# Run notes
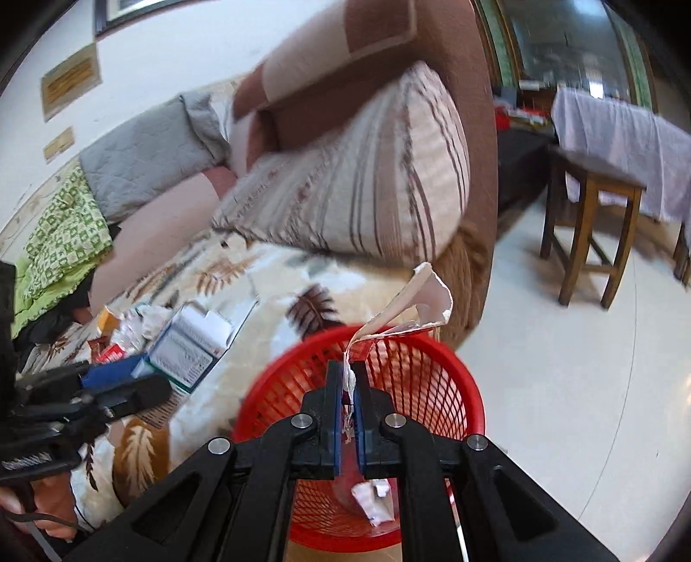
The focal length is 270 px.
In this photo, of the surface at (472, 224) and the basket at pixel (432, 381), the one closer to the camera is the basket at pixel (432, 381).
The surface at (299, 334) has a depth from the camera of 30.7 centimetres.
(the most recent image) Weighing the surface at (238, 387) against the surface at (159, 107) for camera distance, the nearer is the surface at (238, 387).
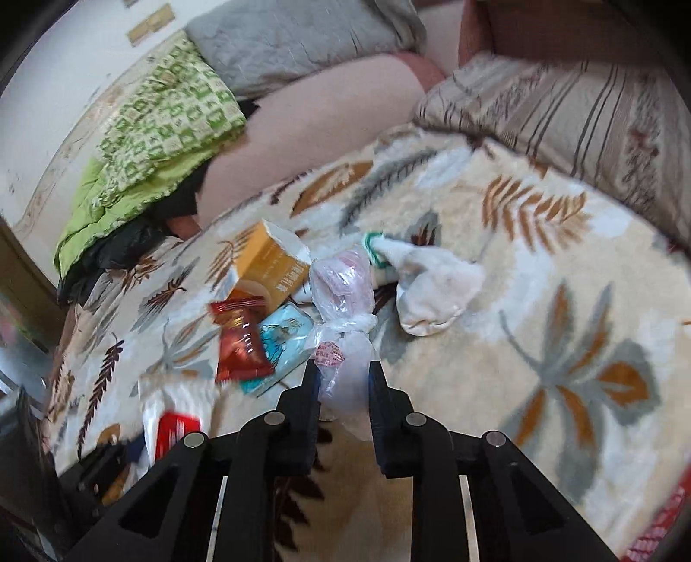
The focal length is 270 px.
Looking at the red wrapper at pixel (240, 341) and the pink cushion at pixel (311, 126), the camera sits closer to the red wrapper.
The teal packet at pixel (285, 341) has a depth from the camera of 20.4 centimetres.
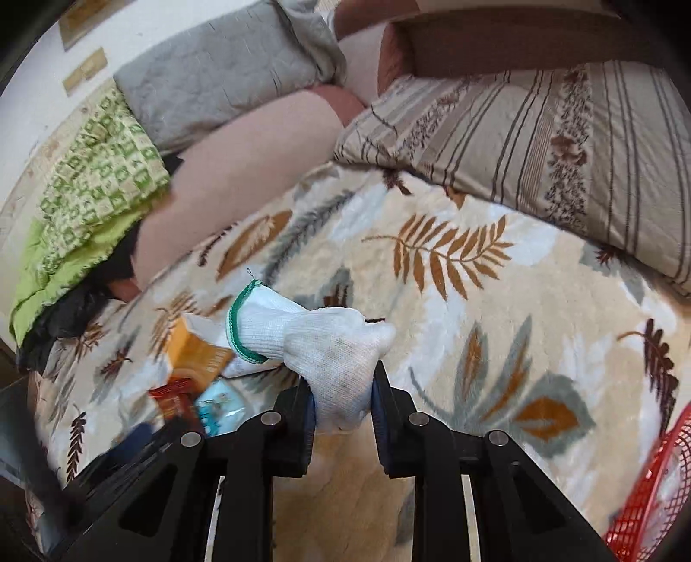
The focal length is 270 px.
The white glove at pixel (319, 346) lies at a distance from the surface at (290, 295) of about 19.4 centimetres.
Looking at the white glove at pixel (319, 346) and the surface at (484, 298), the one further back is the surface at (484, 298).
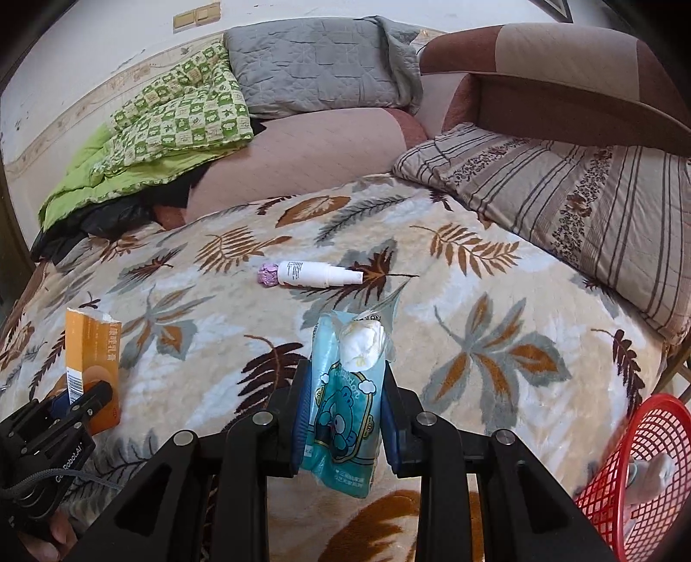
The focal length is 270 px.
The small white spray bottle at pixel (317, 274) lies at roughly 29.8 centimetres from the camera.
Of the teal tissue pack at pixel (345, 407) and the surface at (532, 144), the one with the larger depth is the surface at (532, 144).
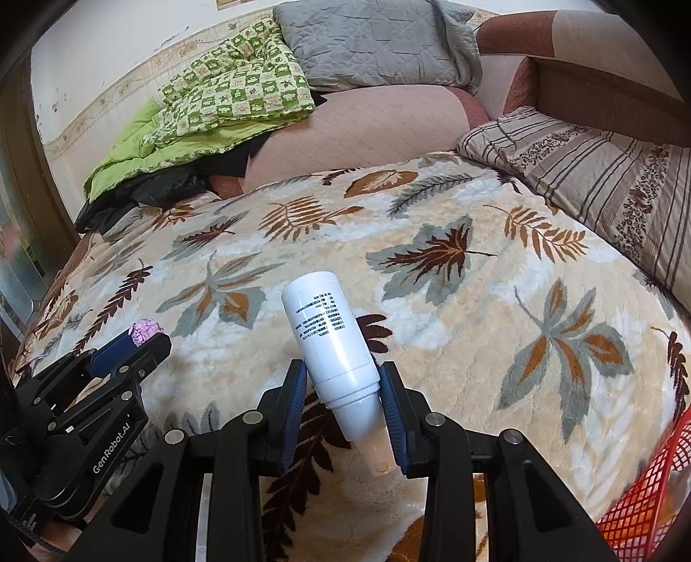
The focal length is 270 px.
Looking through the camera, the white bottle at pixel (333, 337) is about 11.2 centimetres away.
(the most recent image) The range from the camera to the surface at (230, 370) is 20.7 centimetres.
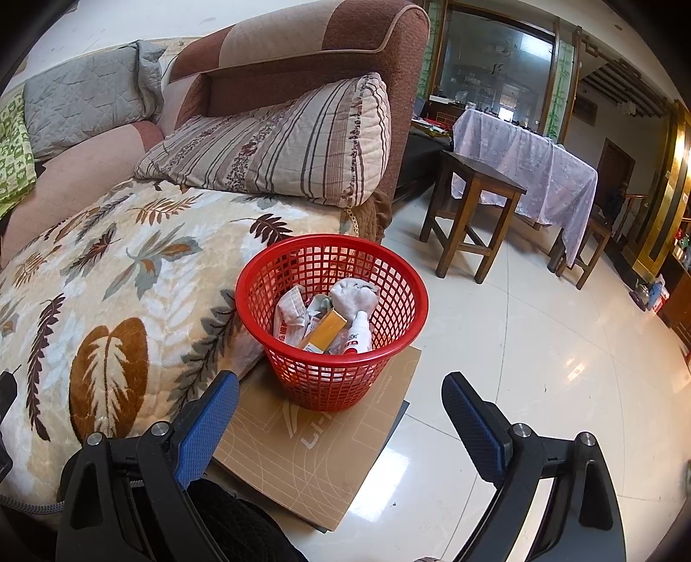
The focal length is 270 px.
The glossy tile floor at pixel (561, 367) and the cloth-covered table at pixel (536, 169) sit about 112.0 centimetres from each other.
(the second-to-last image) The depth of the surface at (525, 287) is 22.1 centimetres.
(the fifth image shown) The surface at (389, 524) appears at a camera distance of 10.9 centimetres.
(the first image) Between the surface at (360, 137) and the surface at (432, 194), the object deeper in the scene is the surface at (360, 137).
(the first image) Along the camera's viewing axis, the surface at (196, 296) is 45.3 centimetres out.
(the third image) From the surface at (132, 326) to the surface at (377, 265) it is 45.4 centimetres.
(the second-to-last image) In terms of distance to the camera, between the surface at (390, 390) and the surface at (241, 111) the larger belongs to the surface at (241, 111).
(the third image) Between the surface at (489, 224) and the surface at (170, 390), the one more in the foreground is the surface at (170, 390).
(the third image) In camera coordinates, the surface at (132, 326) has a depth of 38.5 centimetres.
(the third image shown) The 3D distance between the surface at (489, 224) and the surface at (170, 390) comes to 37.9 centimetres.
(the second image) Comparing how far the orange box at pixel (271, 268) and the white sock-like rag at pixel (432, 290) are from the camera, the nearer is the white sock-like rag.
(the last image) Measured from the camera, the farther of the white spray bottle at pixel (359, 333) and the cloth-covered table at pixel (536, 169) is the cloth-covered table.
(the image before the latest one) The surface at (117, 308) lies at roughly 30.1 centimetres from the camera.
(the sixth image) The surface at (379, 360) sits 22.8 centimetres from the camera.
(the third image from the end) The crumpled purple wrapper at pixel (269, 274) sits 30.9 centimetres from the camera.
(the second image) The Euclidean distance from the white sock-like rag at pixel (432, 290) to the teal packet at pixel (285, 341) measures 11.7 centimetres.
